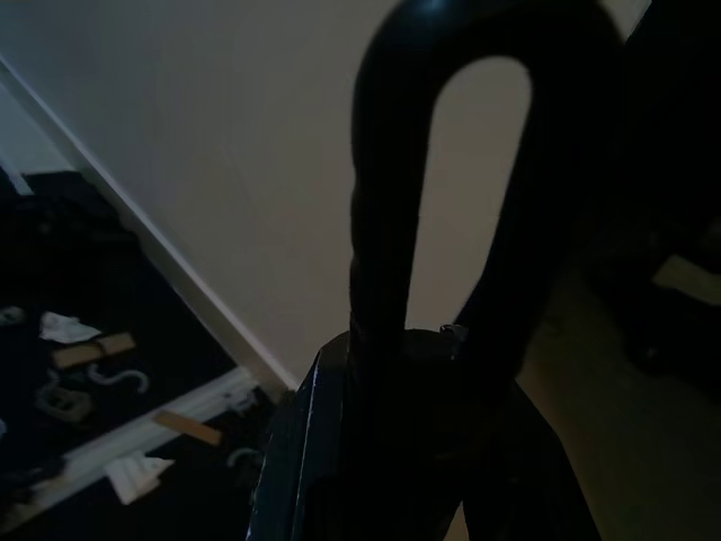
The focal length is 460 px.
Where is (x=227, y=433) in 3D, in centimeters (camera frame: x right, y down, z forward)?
(-21.9, 27.2, 74.0)

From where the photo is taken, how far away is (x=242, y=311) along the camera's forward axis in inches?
29.71

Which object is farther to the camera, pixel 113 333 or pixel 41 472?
pixel 113 333

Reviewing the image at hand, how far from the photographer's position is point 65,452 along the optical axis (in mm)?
638

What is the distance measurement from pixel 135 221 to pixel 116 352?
0.889 feet

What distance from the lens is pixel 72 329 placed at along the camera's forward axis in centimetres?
78.4

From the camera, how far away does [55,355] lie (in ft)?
2.423

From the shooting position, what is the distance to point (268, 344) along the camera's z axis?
2.394ft

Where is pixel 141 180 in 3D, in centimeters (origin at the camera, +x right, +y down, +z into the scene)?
(-41.1, -15.9, 84.9)

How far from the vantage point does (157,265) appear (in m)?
0.902

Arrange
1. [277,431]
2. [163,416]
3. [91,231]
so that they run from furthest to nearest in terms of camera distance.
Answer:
[91,231]
[163,416]
[277,431]

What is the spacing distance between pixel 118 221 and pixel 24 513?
23.07 inches

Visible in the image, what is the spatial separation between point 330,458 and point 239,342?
29.88 inches

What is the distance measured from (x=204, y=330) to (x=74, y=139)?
0.525 metres

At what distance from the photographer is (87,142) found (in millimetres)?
951

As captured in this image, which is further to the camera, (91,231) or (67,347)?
(91,231)

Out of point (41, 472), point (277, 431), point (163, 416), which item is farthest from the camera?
point (163, 416)

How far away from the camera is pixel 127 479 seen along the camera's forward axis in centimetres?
64.0

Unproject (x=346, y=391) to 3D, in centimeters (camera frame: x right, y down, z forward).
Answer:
(-0.2, 1.9, 6.9)

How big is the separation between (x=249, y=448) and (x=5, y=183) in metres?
0.793

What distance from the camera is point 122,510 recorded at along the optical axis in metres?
0.610

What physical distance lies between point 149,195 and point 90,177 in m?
0.249
